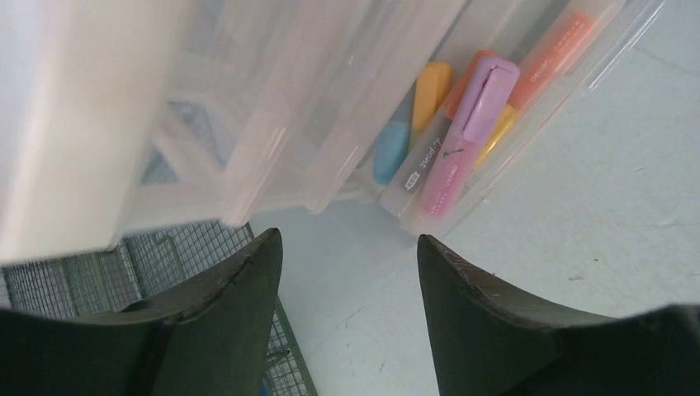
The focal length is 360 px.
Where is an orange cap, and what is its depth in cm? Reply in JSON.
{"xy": [453, 99], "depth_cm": 21.5}
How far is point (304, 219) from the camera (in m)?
0.348
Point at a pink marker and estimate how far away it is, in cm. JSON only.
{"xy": [497, 72], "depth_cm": 18.5}
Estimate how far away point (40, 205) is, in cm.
10.8
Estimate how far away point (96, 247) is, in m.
0.135
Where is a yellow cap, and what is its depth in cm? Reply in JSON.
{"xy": [433, 80], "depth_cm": 23.3}
